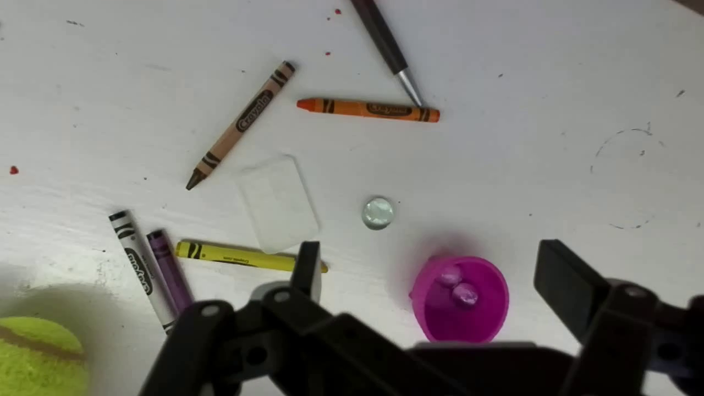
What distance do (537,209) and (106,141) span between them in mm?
278

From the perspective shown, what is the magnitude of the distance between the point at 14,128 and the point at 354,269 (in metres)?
0.20

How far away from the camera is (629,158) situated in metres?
0.30

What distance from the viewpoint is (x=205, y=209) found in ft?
0.78

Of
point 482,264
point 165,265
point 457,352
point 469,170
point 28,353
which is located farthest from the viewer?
point 469,170

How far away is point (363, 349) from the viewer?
86 mm

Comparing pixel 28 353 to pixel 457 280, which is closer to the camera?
pixel 28 353

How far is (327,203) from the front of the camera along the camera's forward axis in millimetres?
254

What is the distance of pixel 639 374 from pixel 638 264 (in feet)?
0.95

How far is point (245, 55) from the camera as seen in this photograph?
0.23m

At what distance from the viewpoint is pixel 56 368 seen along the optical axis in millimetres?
187

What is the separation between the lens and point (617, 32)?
0.29 metres

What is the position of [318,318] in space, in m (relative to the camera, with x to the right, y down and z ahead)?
(-0.009, 0.029, 0.100)

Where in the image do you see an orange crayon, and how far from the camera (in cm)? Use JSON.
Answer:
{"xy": [352, 107], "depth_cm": 24.5}

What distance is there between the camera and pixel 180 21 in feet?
0.73

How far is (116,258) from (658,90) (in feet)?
1.27

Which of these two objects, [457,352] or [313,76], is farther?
[313,76]

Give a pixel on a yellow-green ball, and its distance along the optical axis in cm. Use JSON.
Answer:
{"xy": [40, 366], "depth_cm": 18.1}

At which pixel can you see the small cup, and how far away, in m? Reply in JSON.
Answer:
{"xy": [460, 319], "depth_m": 0.270}

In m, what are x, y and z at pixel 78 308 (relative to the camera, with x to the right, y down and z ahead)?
(-0.155, 0.061, 0.227)
